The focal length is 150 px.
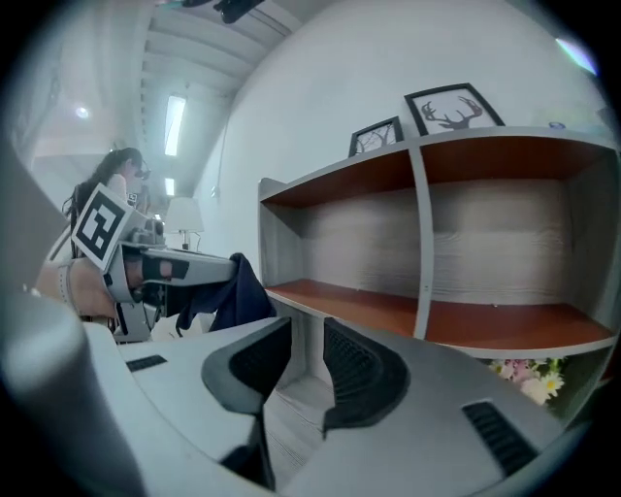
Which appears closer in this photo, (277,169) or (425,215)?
(425,215)

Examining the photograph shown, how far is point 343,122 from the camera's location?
1.029 ft

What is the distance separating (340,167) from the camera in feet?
0.596

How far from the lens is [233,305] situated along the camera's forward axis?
154mm

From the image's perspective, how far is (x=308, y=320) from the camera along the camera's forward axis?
1.344 feet

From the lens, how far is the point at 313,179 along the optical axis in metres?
0.215

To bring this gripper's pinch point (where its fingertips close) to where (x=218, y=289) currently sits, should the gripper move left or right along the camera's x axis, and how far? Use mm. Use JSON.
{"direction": "left", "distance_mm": 98}

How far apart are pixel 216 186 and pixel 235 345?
158.8 centimetres

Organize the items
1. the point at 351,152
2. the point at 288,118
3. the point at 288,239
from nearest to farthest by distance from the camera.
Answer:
the point at 351,152
the point at 288,239
the point at 288,118

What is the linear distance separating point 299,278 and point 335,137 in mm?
403

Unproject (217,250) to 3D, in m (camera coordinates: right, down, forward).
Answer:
(-0.769, 0.038, 1.118)

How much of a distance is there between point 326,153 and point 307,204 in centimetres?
15.1

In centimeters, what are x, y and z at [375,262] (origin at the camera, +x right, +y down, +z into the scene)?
(13.5, 3.3, 28.4)

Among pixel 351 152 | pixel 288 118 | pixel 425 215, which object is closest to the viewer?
pixel 425 215

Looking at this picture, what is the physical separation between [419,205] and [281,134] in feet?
1.983

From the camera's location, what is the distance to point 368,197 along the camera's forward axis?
0.288 metres

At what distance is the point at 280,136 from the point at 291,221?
1.320ft

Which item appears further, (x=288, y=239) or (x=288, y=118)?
(x=288, y=118)

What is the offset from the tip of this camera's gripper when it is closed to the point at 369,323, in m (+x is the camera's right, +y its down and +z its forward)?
(0.085, 0.048, 0.064)

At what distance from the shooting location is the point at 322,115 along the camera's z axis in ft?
1.187

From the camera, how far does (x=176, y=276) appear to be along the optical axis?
0.114 m

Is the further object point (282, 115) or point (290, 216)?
point (282, 115)

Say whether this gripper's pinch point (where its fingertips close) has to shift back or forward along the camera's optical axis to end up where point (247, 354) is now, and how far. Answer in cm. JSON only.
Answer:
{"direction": "back", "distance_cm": 4.7}

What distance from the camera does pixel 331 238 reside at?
35.7 cm

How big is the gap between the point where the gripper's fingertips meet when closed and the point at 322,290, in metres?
0.214

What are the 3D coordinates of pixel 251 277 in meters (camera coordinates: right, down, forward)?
(-0.071, 0.038, 0.173)

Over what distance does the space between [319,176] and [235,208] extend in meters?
0.786
